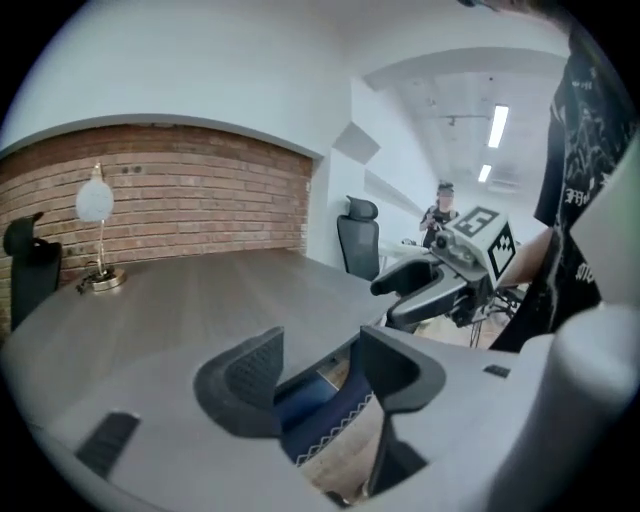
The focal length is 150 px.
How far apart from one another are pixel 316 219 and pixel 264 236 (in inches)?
14.91

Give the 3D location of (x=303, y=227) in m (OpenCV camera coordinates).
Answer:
(-0.127, -0.210, 1.107)

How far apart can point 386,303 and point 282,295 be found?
11.96 inches

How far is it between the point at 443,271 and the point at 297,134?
99.0cm

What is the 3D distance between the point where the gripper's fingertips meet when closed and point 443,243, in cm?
18.6

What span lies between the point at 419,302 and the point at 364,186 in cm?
161.0

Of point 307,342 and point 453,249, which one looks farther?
point 307,342

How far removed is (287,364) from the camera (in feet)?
0.662

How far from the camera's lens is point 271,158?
2.651 feet

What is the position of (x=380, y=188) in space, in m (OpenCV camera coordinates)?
(0.735, -0.823, 1.681)

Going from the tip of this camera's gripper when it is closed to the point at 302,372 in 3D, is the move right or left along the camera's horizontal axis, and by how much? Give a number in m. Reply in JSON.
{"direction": "left", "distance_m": 0.035}

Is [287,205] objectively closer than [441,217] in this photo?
Yes

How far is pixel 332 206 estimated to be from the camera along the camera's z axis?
3.243 feet

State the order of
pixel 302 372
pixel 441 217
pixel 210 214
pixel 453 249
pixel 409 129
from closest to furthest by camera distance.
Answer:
pixel 453 249 → pixel 302 372 → pixel 210 214 → pixel 441 217 → pixel 409 129

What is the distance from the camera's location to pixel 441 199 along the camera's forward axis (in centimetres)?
129.2

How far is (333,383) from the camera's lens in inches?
30.91

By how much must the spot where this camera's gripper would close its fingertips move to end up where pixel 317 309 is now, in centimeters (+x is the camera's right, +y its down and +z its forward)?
(-1.5, 8.3, 25.5)

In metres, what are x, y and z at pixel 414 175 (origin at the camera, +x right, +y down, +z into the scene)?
(1.485, -1.268, 1.985)

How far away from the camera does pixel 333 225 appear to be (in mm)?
1030

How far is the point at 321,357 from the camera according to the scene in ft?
0.731

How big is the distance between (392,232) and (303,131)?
1.955m

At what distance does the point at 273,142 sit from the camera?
28.66 inches

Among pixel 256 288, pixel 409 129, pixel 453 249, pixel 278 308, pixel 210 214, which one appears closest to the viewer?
pixel 453 249

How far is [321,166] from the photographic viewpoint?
3.136 ft

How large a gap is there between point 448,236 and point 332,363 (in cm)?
111.8

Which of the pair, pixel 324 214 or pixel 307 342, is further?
pixel 324 214

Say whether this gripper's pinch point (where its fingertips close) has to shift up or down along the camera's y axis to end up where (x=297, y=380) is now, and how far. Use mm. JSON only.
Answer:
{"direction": "down", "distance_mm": 142}
